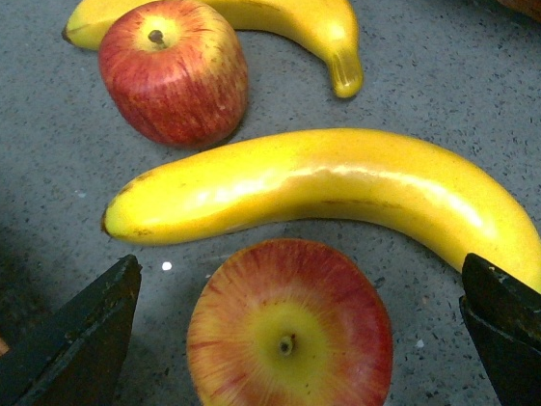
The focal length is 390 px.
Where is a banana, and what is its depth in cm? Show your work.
Pixel: (401, 183)
Opposite edges: (147, 172), (531, 222)
Size in pixels = sqrt((531 - 147)**2 + (222 - 172)**2) = 387 px
Real size ~ 15.8 cm
Depth = focal length * real size / size in pixels = 390 * 15.8 / 387 = 15.9 cm
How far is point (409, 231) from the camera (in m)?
0.16
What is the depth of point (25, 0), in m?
0.30
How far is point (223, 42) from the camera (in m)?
0.17
